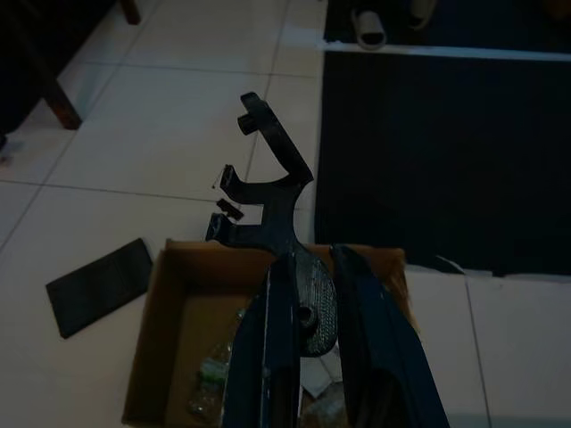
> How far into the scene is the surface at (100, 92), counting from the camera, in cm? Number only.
114.1
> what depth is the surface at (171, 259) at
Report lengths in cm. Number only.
68.7
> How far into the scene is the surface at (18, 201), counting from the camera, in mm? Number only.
929
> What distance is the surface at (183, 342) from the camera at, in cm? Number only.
72.9
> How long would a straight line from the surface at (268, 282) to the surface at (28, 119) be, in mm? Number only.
1286
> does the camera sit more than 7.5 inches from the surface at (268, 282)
No
